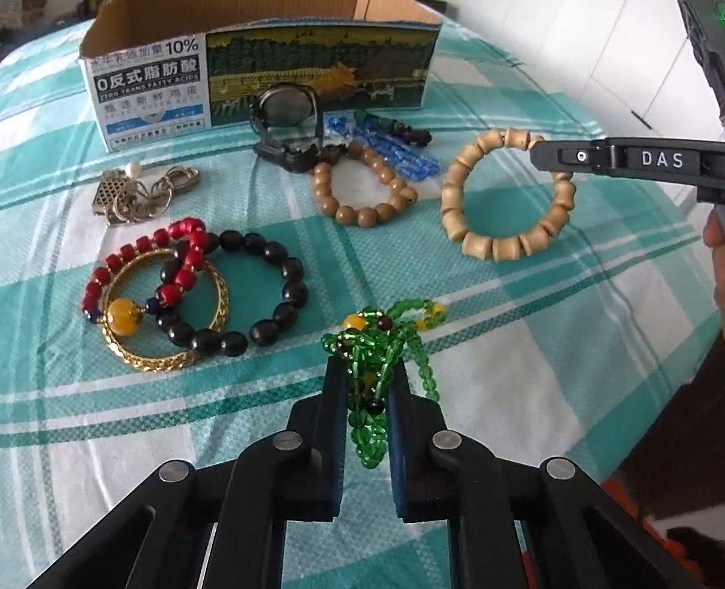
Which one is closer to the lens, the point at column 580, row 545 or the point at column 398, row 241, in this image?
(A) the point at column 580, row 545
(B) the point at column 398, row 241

A

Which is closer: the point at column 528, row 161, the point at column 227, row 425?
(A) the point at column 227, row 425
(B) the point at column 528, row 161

A

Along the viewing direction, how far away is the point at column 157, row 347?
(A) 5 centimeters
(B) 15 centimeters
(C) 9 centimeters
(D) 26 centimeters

B

